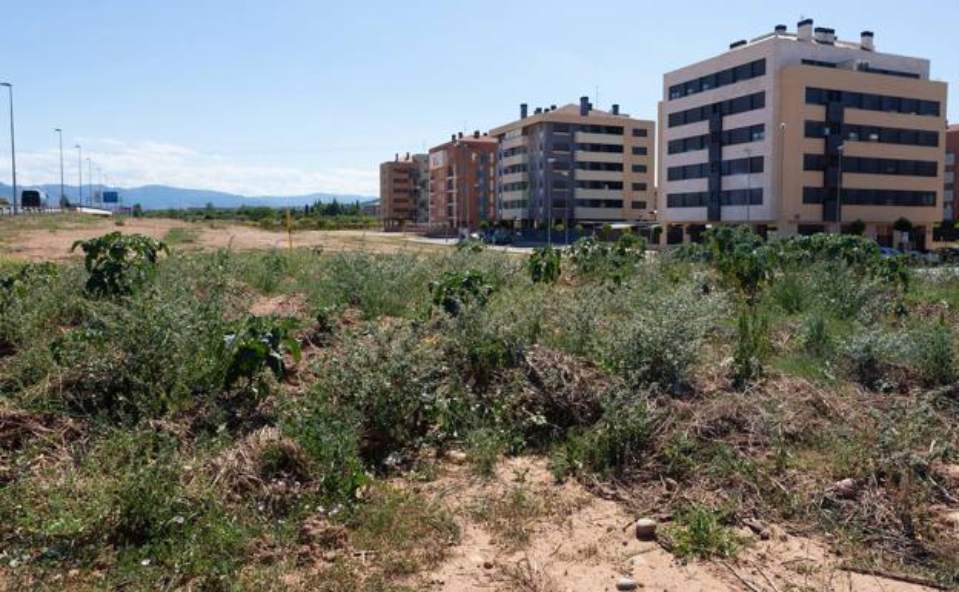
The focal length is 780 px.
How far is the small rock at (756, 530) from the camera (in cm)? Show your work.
Endpoints: (745, 518), (770, 539)
Physical size ≈ 21.1 cm
Apparent size = √((770 − 745)² + (539 − 518)²) = 33 px
Depth = focal length × physical size / apparent size = 780 × 21.1 / 33 = 498.7 cm
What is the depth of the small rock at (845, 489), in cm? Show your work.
Endpoints: (830, 488), (858, 488)
Physical size ≈ 20.0 cm
Apparent size = 858 − 830 = 28 px
Depth = focal length × physical size / apparent size = 780 × 20.0 / 28 = 557.1 cm
